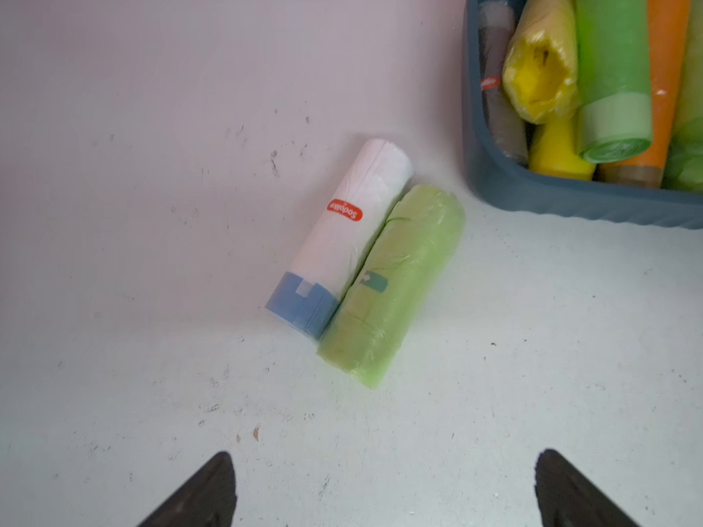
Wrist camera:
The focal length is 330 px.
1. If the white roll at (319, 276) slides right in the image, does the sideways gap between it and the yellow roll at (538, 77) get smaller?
Yes
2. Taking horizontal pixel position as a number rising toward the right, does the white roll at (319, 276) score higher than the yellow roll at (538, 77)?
No
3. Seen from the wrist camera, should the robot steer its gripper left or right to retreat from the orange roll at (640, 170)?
Left
